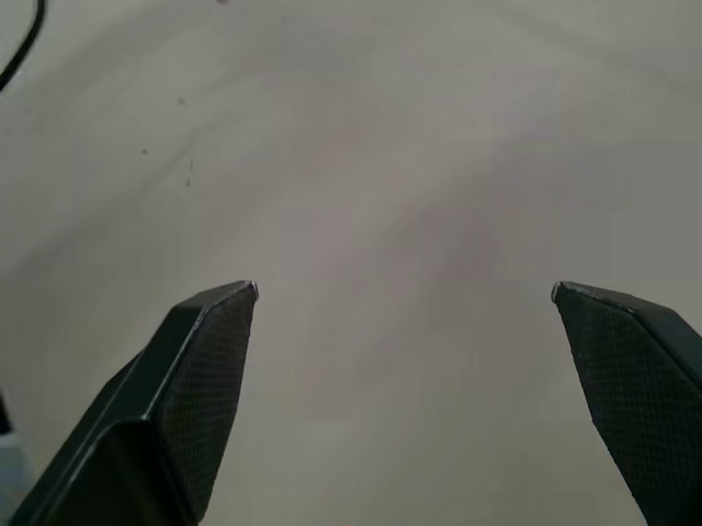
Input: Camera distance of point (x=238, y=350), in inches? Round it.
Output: About 3 in.
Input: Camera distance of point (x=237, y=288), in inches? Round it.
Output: About 4 in.
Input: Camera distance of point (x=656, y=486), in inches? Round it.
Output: About 3 in.
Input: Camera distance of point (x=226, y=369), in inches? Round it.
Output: About 3 in.
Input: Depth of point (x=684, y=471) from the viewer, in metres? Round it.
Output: About 0.06 m.
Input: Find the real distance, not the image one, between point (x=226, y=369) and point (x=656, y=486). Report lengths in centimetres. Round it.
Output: About 7 cm.
